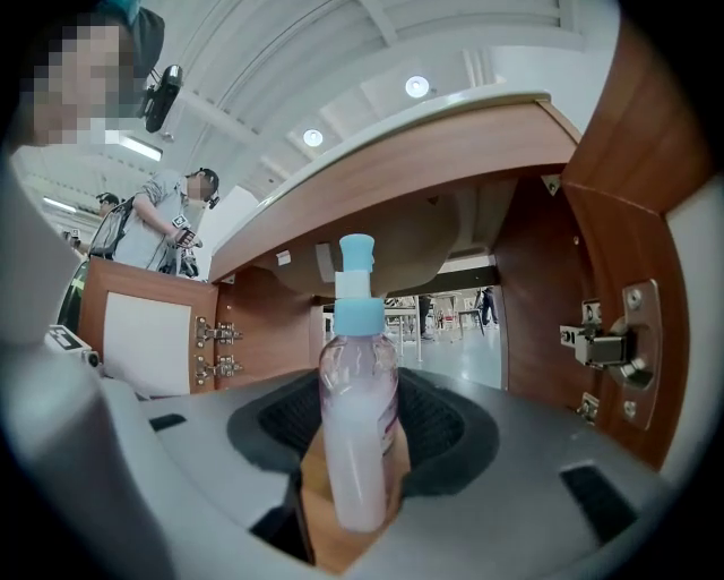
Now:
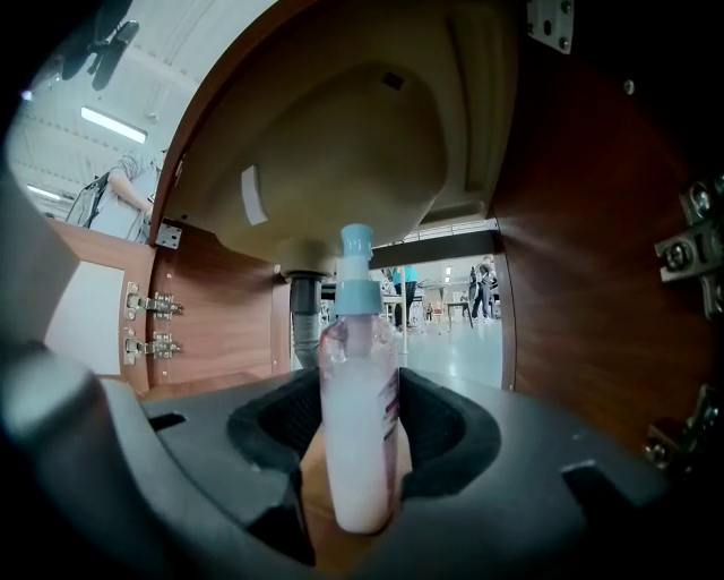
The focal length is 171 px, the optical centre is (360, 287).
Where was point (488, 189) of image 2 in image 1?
[490, 239]
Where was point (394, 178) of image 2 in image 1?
[426, 257]
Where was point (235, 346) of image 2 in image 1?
[282, 362]
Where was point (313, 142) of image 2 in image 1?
[378, 238]
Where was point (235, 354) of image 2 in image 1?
[282, 368]
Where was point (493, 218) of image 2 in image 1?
[494, 257]
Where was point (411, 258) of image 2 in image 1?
[429, 289]
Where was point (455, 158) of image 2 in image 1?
[466, 225]
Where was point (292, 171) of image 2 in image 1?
hidden
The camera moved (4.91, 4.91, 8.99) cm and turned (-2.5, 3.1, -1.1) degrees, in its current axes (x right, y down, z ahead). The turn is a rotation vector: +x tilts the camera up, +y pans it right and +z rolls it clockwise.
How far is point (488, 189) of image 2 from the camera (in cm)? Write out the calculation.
Same point in image 1: (490, 239)
Lens distortion: too large to triangulate
Estimated depth ≈ 21.6 cm
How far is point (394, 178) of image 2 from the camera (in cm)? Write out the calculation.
Same point in image 1: (426, 257)
Lens distortion: too large to triangulate
Estimated depth ≈ 13.8 cm
